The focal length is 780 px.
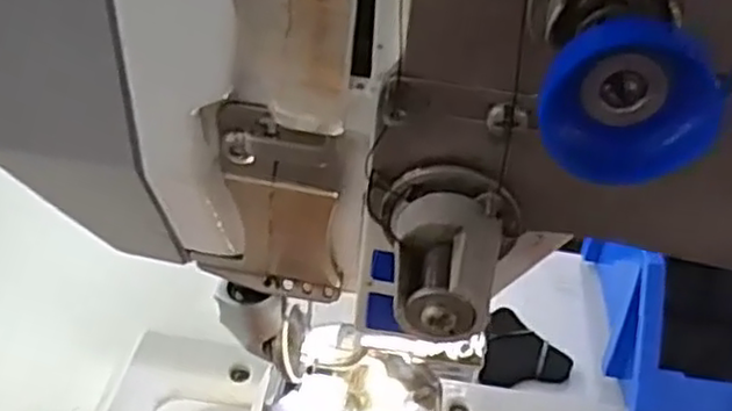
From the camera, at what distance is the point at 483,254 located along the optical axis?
153 millimetres

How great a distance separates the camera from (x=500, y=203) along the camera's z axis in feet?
0.528

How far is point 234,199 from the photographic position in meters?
0.196

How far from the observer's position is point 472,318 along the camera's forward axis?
152 mm

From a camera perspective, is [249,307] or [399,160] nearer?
[399,160]

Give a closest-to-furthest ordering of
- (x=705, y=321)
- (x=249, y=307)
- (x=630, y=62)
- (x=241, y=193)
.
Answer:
(x=630, y=62) < (x=241, y=193) < (x=249, y=307) < (x=705, y=321)

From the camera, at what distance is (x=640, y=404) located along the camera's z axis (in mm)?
468

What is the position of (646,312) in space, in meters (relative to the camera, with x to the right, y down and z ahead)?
(0.172, 0.066, 0.479)

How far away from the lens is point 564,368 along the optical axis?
1.806 feet

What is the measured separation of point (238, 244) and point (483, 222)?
0.267 ft

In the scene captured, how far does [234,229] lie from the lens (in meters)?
0.207

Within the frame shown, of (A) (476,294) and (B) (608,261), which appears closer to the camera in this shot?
(A) (476,294)

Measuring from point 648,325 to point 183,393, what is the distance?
0.289m

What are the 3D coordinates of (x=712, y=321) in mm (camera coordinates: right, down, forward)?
(249, 83, 562)

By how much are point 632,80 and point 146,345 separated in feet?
1.457

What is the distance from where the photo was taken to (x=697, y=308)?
0.566 meters

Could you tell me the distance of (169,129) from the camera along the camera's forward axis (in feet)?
0.570

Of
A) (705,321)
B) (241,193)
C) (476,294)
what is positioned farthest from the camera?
(705,321)

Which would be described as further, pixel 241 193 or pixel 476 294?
pixel 241 193

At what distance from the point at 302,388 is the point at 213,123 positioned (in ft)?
0.447

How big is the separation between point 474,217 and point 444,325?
0.89 inches

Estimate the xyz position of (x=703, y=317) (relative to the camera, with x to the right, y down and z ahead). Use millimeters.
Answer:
(243, 81, 564)

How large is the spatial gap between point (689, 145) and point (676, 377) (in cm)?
40.3
